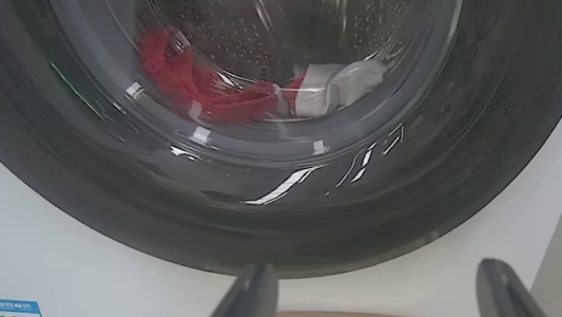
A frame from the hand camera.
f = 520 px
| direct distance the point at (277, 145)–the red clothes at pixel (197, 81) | 99 mm |
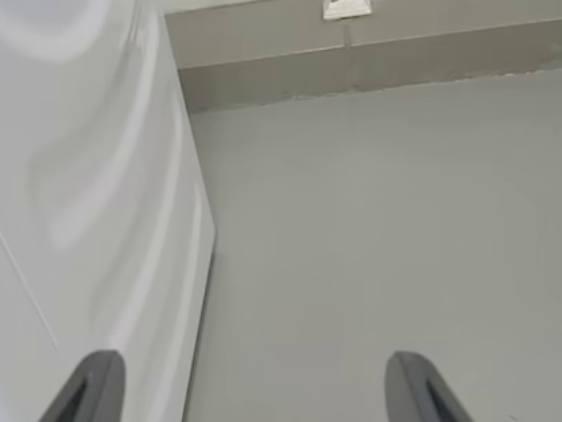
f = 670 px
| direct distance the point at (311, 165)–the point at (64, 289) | 602 mm |
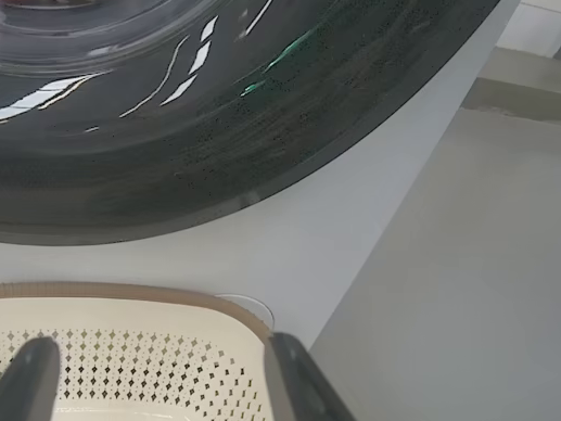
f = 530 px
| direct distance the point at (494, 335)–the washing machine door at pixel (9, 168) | 691 mm |
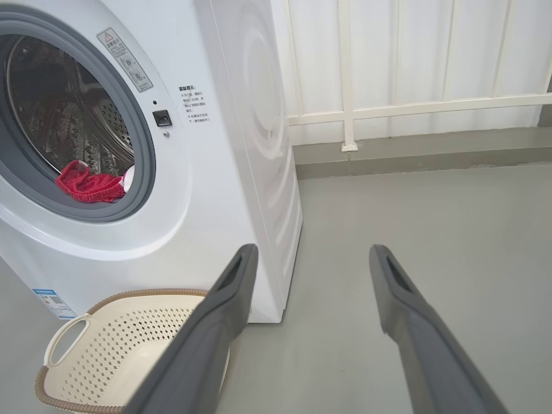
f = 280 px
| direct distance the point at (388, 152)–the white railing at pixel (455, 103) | 339 mm |
